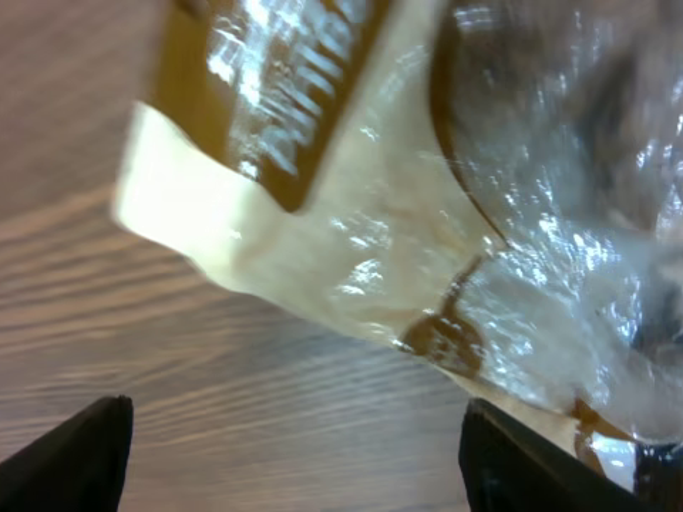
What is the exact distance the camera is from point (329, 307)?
0.521ft

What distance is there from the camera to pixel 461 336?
6.14 inches

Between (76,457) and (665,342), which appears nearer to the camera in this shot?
(76,457)

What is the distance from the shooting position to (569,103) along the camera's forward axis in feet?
0.416

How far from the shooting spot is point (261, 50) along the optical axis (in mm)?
129

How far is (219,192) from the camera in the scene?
0.147m

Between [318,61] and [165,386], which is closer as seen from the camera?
[318,61]

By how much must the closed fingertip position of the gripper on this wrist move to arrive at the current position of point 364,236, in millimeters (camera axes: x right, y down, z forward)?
(17, -40, 53)

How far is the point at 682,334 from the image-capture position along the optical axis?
0.148 meters

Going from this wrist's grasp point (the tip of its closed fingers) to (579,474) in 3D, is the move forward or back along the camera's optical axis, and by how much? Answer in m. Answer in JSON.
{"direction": "back", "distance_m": 0.028}

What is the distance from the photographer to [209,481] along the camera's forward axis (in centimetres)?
20.8

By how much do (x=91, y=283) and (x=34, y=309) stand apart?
0.107 feet

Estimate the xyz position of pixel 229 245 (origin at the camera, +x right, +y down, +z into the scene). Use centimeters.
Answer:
(-3.8, -0.4, 15.2)

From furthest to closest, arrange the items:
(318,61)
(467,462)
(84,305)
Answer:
(84,305), (318,61), (467,462)

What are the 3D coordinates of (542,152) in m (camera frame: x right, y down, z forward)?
(0.055, -0.028, 0.133)

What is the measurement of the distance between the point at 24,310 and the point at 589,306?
208 mm

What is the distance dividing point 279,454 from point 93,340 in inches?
3.62

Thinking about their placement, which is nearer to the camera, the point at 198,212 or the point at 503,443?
the point at 503,443

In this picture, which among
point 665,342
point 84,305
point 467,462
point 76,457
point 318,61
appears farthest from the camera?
point 84,305

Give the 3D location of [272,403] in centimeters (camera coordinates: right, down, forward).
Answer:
(-2.8, 5.9, 18.4)

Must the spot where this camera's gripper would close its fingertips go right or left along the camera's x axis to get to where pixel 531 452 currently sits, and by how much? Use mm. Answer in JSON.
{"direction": "right", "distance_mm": 39}

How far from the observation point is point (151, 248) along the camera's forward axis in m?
0.160

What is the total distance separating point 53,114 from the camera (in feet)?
0.465

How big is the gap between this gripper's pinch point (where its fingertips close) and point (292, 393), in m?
0.089

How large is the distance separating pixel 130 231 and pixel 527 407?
151 millimetres

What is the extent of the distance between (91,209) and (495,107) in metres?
0.135
